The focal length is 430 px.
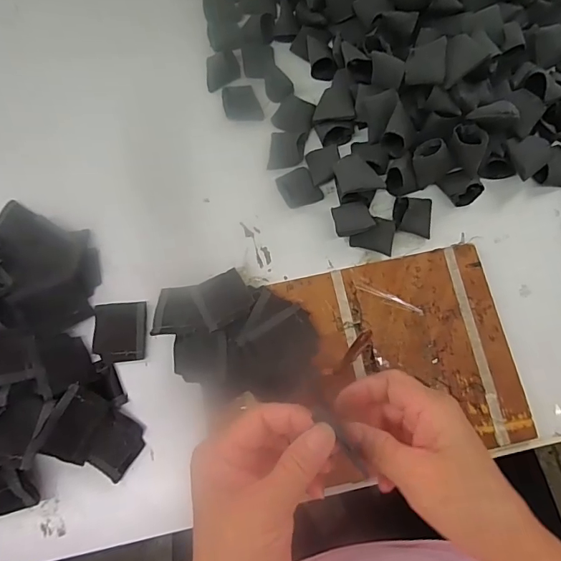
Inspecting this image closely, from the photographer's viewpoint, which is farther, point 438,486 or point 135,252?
point 135,252

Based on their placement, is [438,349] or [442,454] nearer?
[442,454]

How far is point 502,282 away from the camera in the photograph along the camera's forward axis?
1.335ft

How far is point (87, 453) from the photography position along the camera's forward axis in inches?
14.92

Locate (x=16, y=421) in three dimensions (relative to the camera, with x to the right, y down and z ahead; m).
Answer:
(-0.210, 0.112, 0.359)

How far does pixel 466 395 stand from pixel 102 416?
31.5 centimetres

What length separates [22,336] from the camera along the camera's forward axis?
38.2cm

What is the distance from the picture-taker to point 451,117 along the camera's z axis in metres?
0.40

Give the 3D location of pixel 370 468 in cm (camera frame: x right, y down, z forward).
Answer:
(5.3, 11.0, 25.5)

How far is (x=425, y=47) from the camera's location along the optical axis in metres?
0.39

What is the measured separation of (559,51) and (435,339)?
330 millimetres

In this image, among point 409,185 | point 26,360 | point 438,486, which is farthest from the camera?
point 409,185

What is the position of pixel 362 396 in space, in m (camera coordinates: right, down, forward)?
(0.054, 0.075, 0.280)

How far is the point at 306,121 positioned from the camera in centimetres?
44.3

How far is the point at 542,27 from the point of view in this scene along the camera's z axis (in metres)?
0.42

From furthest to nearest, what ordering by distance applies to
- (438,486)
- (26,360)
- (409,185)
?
(409,185) → (26,360) → (438,486)

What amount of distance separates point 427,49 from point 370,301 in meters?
0.24

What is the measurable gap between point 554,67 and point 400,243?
266 mm

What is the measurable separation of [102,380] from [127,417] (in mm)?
39

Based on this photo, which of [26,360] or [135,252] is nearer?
[26,360]

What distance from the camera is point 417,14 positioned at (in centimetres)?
41.3

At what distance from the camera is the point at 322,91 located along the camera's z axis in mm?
444

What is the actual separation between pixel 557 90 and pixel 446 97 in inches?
4.74
